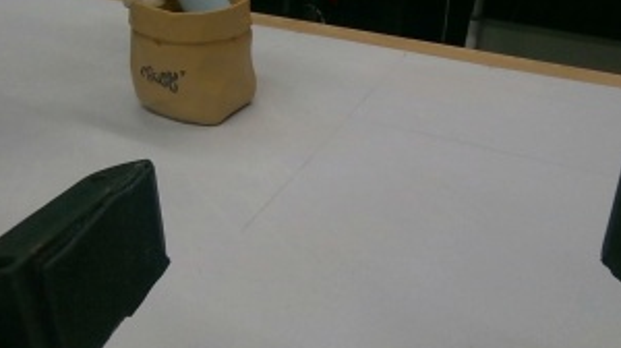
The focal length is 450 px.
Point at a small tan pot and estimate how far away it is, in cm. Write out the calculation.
Location: (195, 81)
Edge pixels: (130, 57), (248, 52)
Size in pixels = √((248 − 130)² + (57 − 52)²) = 118 px
Real size ≈ 7.7 cm
Depth = focal length × real size ÷ size in pixels = 450 × 7.7 ÷ 118 = 29.4 cm
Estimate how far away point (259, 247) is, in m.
0.213
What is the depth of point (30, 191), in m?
0.241
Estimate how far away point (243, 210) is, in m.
0.235
